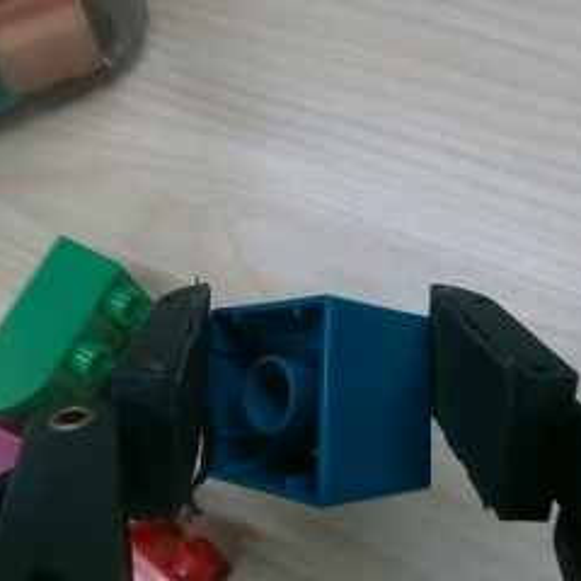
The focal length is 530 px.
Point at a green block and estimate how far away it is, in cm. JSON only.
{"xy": [73, 320], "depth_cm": 12.8}
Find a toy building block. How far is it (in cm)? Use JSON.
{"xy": [320, 366], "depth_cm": 9.1}
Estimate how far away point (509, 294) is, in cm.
15.4
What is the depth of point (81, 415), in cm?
7.0
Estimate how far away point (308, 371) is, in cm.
9.0
